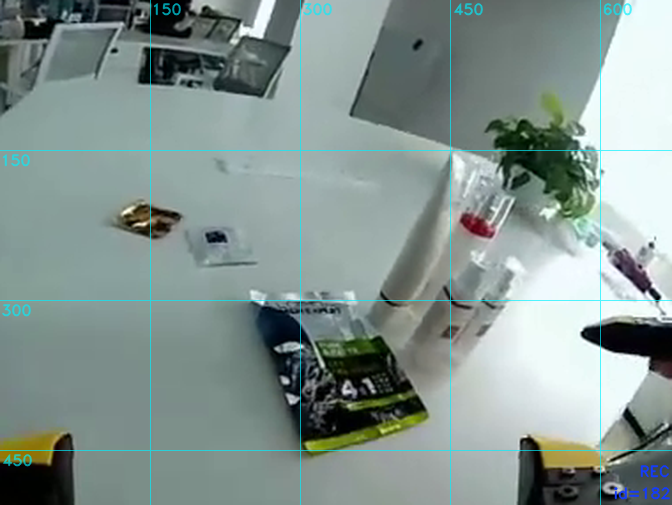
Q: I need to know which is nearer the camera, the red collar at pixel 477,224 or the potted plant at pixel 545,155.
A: red collar
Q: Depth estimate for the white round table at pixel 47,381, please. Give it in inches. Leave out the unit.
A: 7.4
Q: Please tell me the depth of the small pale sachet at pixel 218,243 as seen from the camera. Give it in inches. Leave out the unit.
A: 15.2
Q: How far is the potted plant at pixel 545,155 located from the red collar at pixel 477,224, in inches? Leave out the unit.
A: 29.6
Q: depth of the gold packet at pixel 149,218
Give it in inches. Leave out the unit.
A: 15.0
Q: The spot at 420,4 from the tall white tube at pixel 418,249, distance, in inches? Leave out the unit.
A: 150.0
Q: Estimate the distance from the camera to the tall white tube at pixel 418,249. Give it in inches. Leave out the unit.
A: 12.5
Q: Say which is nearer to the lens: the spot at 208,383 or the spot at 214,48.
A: spot at 208,383
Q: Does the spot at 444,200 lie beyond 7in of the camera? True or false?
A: true
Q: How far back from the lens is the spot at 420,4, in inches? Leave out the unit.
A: 121.6
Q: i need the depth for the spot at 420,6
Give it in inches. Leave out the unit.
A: 121.6
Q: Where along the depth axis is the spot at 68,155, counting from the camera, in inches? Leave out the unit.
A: 17.4
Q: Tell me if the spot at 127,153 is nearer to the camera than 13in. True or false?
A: false
